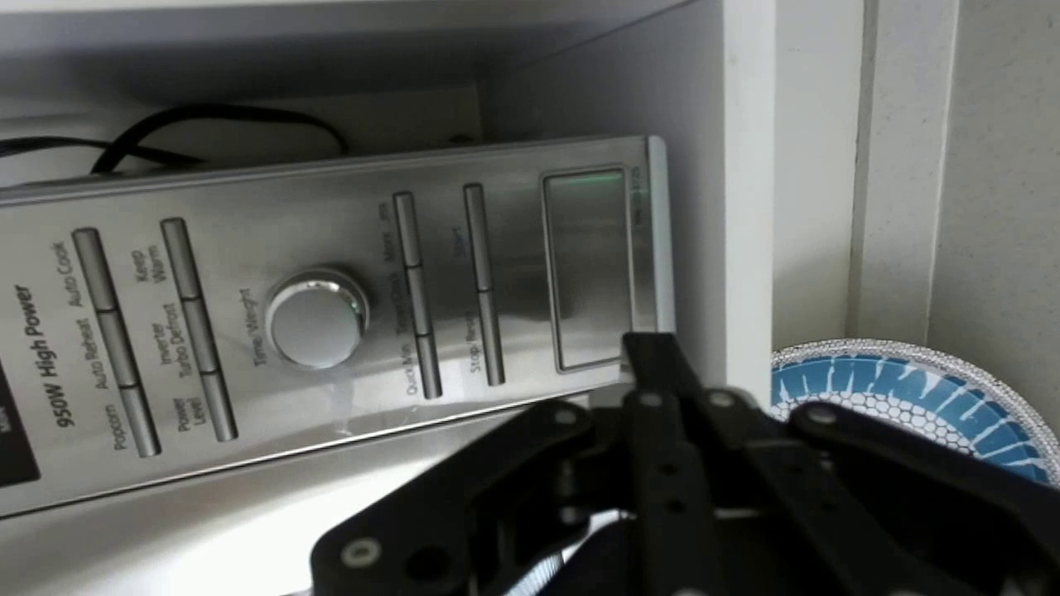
Quick one: depth of the broad square button at (589,268)? [m] Format: JSON

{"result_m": 0.207}

Guess how far the knob at (317,323) is from the lens. [m] Format: JSON

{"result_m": 0.170}

The length of the broad square button at (589,268) is what? [m] Format: JSON

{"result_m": 0.066}

How much distance lies between the knob at (317,323) and the broad square button at (589,268), point to point? [m] Format: JSON

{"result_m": 0.089}

